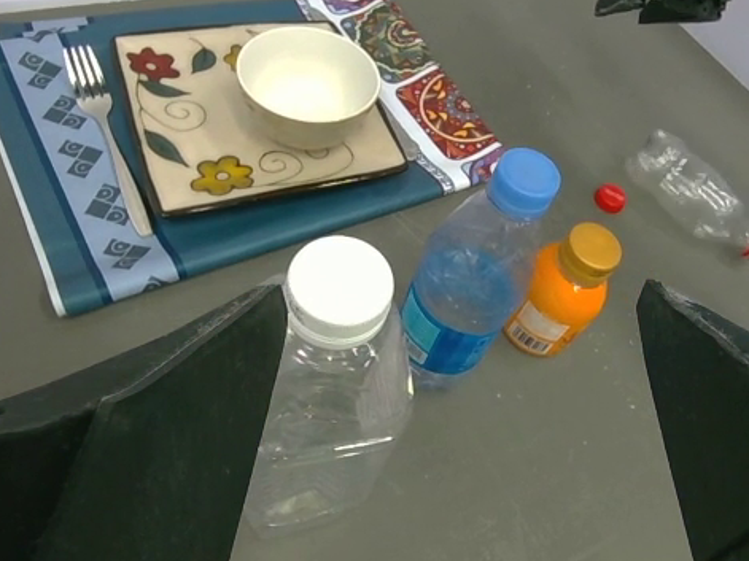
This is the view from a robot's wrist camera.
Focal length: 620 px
Question: A person faces the camera. To push the blue cap at pixel x=522, y=189 toward the white cap at pixel x=339, y=290, which way should they slide it, their right or left?
Answer: Right.

Question: To pass between the white cap at pixel x=339, y=290 and the blue cap at pixel x=522, y=189 without going around either, which side of the white cap at pixel x=339, y=290 should the fingers skim past, left or right?
Answer: Right.

Question: If the picture were mirrored top-to-bottom, would the blue cap at pixel x=522, y=189 then sit nearer the top edge than the white cap at pixel x=339, y=290?
Answer: No.

